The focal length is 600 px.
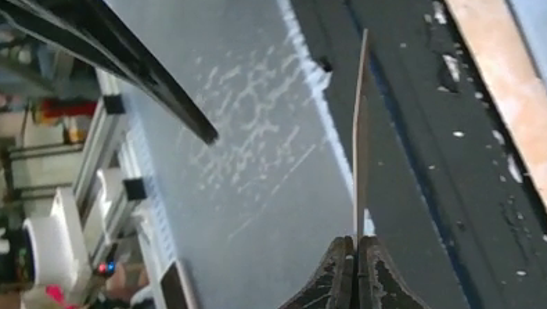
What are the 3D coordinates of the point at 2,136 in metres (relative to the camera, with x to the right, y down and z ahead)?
(-1.765, -0.116, 4.300)

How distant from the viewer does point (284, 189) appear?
1.539 feet

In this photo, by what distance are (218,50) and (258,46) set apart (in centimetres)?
7.5

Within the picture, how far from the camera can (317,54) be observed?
40.9 centimetres

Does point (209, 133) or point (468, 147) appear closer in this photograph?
point (209, 133)

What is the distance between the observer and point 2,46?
2.974 meters

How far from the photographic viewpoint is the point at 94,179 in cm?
88.8

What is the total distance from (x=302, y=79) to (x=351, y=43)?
6.3 centimetres

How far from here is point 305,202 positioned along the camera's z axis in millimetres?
444

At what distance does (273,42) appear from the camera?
1.514 ft

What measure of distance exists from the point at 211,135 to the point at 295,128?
0.268 metres

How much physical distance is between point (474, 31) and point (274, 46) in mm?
195

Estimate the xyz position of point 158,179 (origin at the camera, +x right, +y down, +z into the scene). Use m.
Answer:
(-0.128, 0.029, 0.719)

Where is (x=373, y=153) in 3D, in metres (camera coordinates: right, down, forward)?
(0.062, -0.001, 0.366)

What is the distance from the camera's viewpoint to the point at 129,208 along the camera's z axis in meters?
0.776

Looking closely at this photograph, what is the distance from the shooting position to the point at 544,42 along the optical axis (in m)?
0.245

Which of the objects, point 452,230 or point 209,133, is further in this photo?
point 452,230

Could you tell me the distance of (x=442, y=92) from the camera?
0.313 meters

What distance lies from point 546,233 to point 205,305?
431 millimetres

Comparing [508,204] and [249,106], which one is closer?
[508,204]

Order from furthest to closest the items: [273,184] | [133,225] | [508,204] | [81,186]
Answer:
[81,186] > [133,225] > [273,184] > [508,204]

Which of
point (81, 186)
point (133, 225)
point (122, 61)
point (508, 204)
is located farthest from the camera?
point (81, 186)

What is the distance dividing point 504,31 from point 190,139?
0.403m
